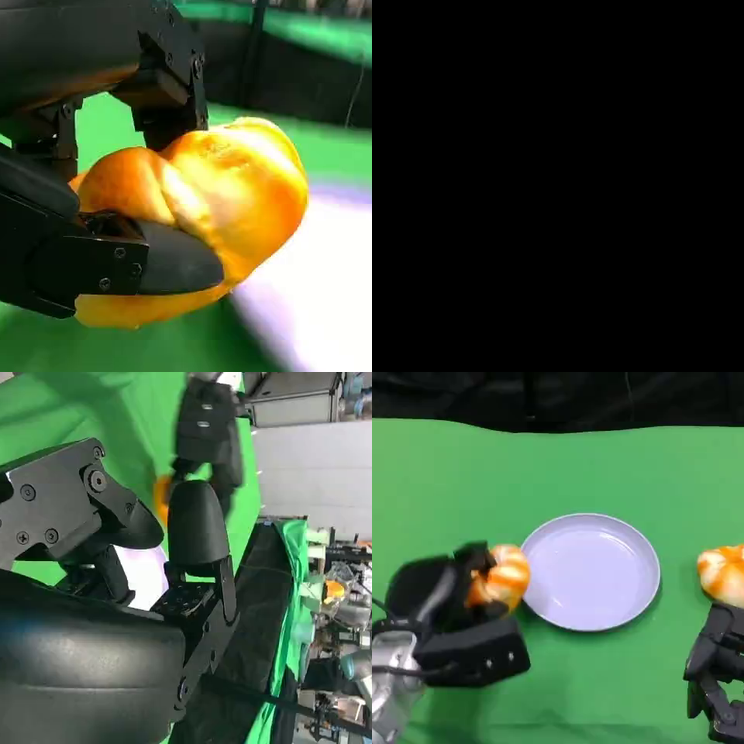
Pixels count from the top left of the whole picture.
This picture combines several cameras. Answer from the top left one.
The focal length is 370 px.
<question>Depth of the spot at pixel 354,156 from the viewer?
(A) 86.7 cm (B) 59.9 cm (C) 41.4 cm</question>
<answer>C</answer>
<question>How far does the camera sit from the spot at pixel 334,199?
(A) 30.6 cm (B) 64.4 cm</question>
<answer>A</answer>
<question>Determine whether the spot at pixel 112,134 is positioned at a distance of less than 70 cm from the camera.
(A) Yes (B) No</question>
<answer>A</answer>
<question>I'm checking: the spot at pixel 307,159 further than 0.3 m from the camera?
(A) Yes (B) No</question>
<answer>A</answer>
